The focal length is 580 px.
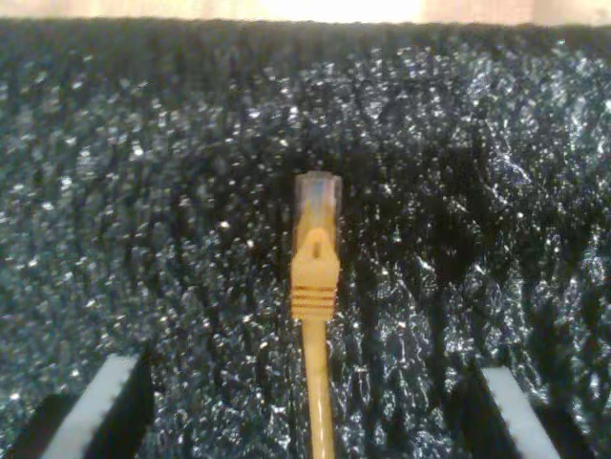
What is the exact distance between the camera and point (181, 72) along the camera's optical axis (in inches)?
5.74

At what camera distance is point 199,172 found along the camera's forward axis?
15.2 centimetres

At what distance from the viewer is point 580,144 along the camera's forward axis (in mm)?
154

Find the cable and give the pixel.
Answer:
[315, 316]

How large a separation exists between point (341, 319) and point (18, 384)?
0.095 metres

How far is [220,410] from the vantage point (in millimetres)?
172

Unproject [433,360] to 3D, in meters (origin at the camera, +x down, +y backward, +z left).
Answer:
(0.039, -0.168, -0.035)

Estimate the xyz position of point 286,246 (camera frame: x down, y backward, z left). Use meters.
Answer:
(0.005, -0.159, 0.007)

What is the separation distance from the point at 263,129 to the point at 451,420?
3.99 inches

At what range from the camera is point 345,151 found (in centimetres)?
15.2

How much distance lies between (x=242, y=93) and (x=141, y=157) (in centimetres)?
3.1

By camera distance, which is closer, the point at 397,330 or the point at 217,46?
the point at 217,46

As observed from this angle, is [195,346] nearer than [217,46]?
No

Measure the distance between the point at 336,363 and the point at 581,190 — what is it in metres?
0.082

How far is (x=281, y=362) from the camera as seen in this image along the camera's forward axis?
0.168m

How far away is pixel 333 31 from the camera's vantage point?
0.477 ft

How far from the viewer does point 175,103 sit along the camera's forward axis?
0.485 feet
